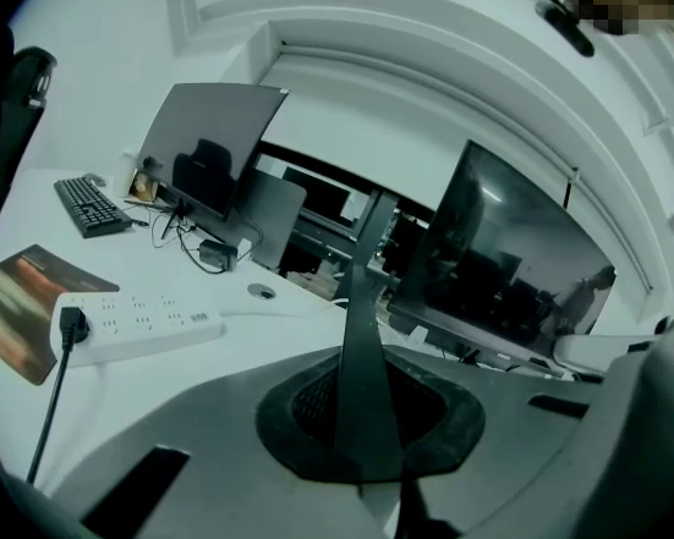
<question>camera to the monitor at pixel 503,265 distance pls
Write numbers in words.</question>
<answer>ten inches</answer>
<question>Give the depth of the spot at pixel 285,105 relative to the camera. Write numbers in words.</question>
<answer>twenty-seven inches</answer>
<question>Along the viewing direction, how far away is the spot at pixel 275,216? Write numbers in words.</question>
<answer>eighteen inches</answer>
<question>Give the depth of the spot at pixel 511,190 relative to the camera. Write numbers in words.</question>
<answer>nine inches</answer>
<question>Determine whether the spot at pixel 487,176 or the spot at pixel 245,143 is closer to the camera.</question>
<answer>the spot at pixel 487,176</answer>
